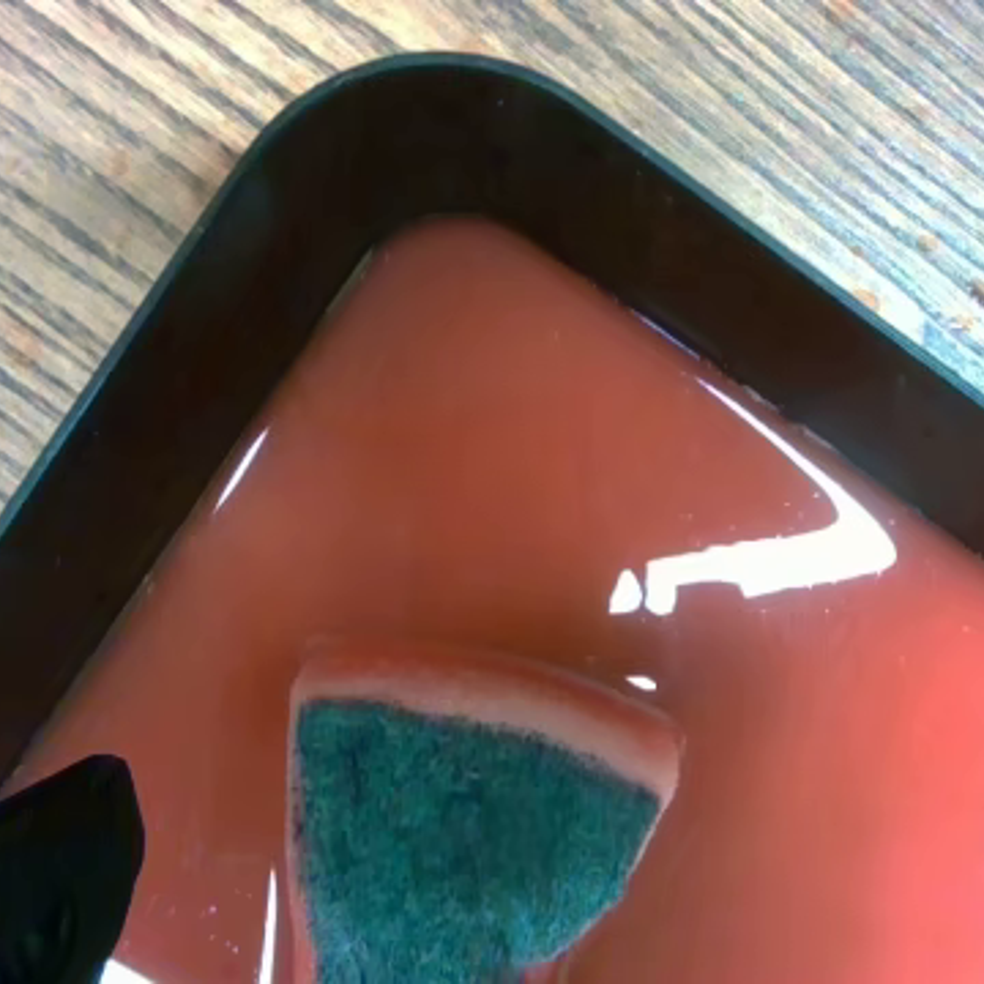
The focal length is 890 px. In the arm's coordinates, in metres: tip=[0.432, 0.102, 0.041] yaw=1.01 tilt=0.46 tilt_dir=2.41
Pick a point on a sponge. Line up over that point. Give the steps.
Sponge: at (479, 769)
Where the gripper would land: (553, 768)
Error right in the picture: about -0.009 m
Error up in the picture: about 0.000 m
Picture right, in the arm's axes = (cos(yaw), sin(yaw)) = (cos(1.01), sin(1.01)) = (0.532, 0.847)
Picture up, in the arm's axes = (-sin(yaw), cos(yaw)) = (-0.847, 0.532)
Move = error right * picture right + error up * picture up = -0.009 * (0.532, 0.847) + 0.000 * (-0.847, 0.532) = (-0.005, -0.008) m
Goal = tip + move = (0.432, 0.102) + (-0.005, -0.008) = (0.427, 0.094) m
Length of the move = sqrt((-0.005)^2 + (-0.008)^2) = 0.009 m
Lined up before moving (within 0.02 m)? 0.009 < 0.02, so yes
